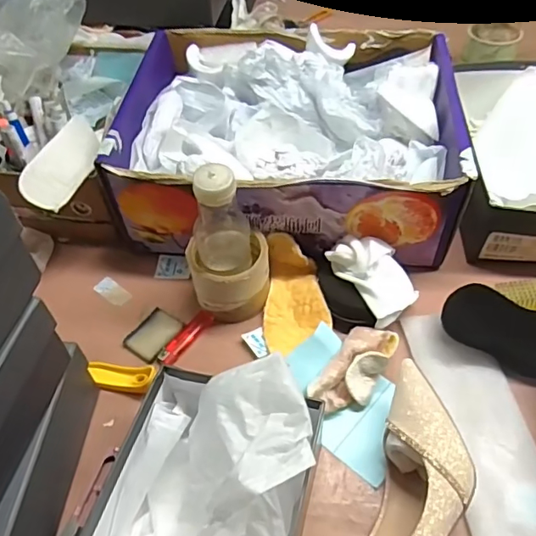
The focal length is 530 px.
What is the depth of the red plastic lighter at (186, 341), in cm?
59.6
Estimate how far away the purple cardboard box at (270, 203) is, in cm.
68.3
